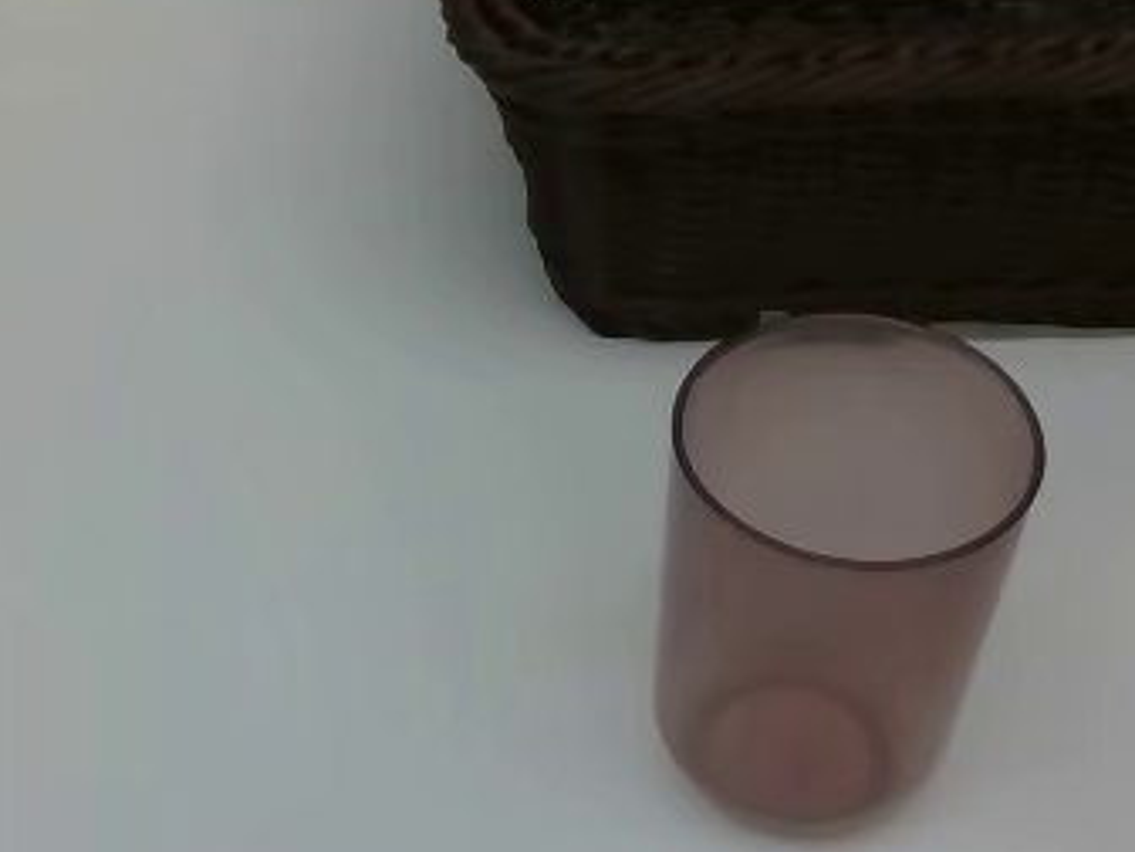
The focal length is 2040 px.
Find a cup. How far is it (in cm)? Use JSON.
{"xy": [836, 573], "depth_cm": 36.4}
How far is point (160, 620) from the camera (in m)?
0.477
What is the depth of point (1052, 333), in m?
0.539
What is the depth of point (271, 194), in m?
0.576
